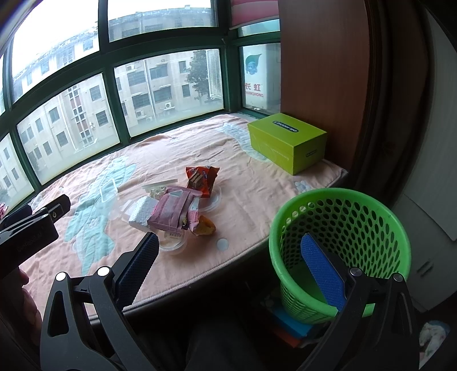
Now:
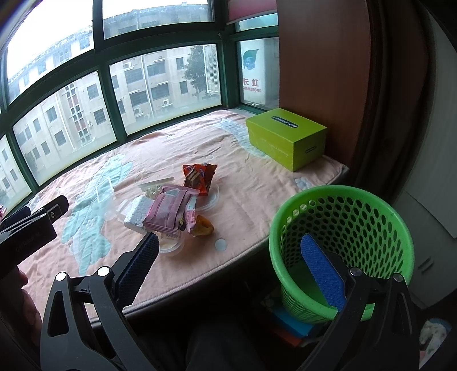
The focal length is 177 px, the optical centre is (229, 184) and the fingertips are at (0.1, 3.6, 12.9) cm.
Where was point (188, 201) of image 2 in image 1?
[191, 201]
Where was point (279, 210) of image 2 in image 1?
[279, 211]
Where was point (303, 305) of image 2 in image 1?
[303, 303]
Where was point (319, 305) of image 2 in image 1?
[319, 302]
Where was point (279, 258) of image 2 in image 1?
[279, 257]
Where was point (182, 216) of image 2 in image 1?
[185, 216]
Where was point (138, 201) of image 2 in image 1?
[143, 201]
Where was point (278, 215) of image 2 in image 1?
[278, 216]
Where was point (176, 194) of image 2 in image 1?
[180, 195]
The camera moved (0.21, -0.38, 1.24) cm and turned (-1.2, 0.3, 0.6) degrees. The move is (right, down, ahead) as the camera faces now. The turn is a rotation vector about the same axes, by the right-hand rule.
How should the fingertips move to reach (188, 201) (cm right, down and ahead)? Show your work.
Same point in image 1: (191, 201)
Lens distortion: small
Without the rotation = (191, 201) rotated by (1.2, -0.3, -0.6) degrees = (190, 198)
Parallax in y = 198 - 201 = -3 px, too small to triangulate
Depth: about 31.9 cm
Right of the camera: about -7.7 cm
Down from the camera: about 3.1 cm
Offset = (right, down, depth) - fingertips = (-7.7, 3.1, 31.9) - (0.1, 3.6, 12.9) = (-7.8, -0.5, 19.0) cm
Between the fingers? no
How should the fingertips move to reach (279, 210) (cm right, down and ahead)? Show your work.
Same point in image 1: (279, 211)
Lens distortion: small
Without the rotation = (279, 211) rotated by (1.2, -0.3, -0.6) degrees = (278, 207)
Parallax in y = 207 - 210 = -3 px, too small to triangulate
Depth: about 29.1 cm
Right of the camera: about 8.4 cm
Down from the camera: about 4.5 cm
Offset = (right, down, depth) - fingertips = (8.4, 4.5, 29.1) - (0.1, 3.6, 12.9) = (8.3, 0.9, 16.2) cm
Between the fingers? no
